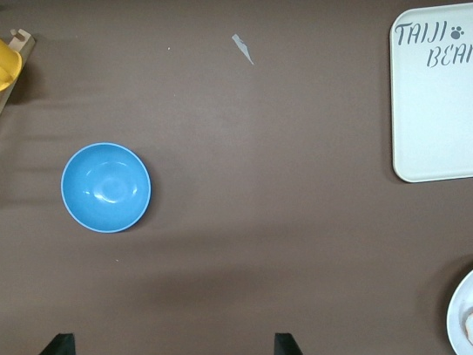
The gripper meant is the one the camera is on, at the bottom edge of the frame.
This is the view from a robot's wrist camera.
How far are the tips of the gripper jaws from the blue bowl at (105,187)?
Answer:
0.410 m
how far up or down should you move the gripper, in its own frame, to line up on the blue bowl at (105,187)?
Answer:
up: 0.069 m
